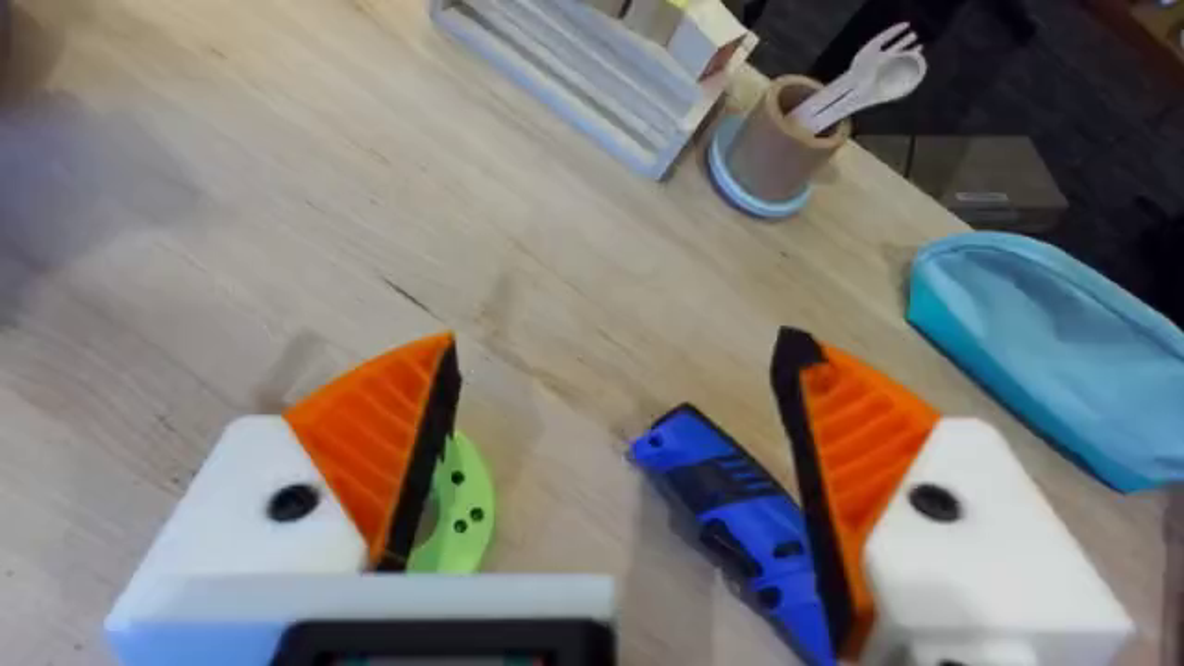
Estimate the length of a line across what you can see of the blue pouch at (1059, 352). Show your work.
Real span ≈ 10.8 cm
Edge pixels: (1014, 415), (1111, 282)
Apparent span = √((1111 - 1014)² + (415 - 282)²) = 165 px
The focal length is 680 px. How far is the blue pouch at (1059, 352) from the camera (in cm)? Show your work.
Distance from the camera = focal length × real span / apparent span = 680 × 10.8 / 165 = 44.5 cm
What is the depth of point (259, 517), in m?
0.112
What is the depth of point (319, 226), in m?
0.356
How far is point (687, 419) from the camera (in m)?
0.341
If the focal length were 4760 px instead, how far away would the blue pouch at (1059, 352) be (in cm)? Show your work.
Distance from the camera = focal length × real span / apparent span = 4760 × 10.8 / 165 = 311.6 cm
